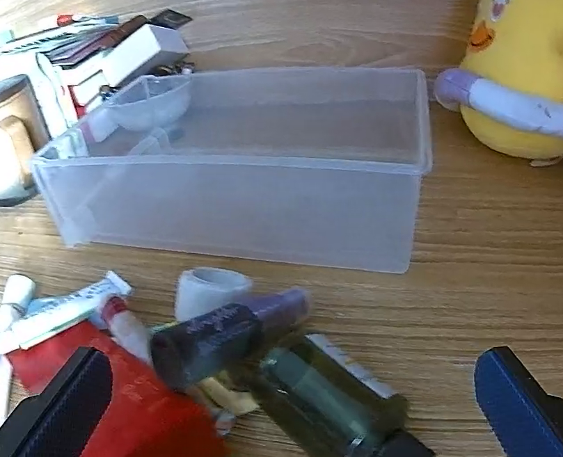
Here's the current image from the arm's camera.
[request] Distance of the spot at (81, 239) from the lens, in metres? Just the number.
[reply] 0.306
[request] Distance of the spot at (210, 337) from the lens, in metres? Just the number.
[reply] 0.165
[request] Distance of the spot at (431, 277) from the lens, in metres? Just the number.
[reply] 0.238
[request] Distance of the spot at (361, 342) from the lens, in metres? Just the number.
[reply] 0.209
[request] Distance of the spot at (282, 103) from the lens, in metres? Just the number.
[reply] 0.357
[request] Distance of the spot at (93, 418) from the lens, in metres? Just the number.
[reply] 0.093
